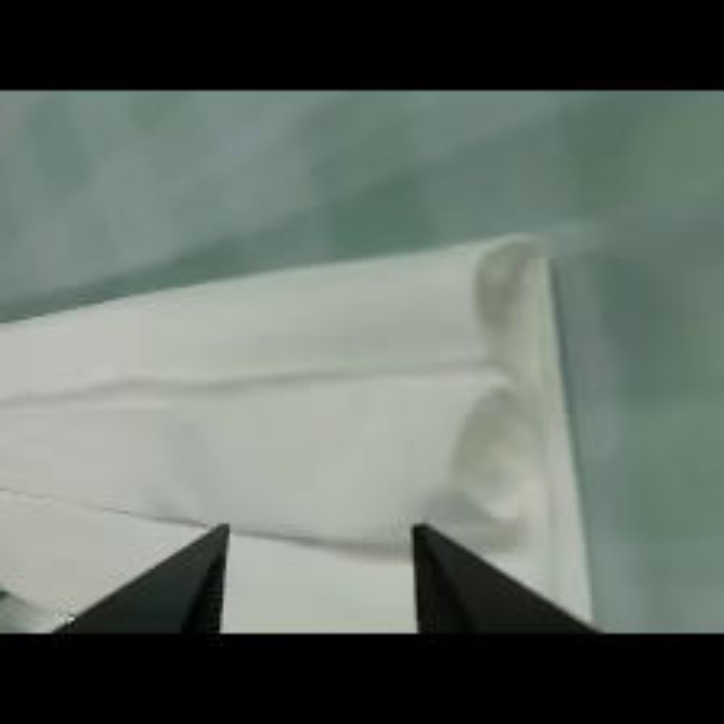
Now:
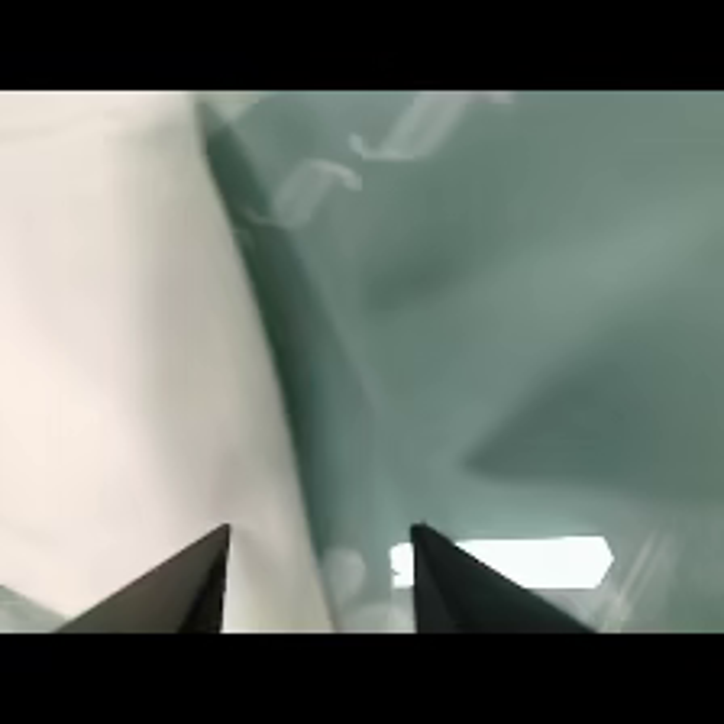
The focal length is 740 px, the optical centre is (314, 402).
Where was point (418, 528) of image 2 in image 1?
on the gripper
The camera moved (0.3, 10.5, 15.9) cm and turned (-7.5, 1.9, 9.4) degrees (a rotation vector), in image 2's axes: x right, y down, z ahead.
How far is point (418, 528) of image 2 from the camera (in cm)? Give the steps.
In image 1: it moves with the camera, so can't triangulate
Estimated depth ~ 19.0 cm
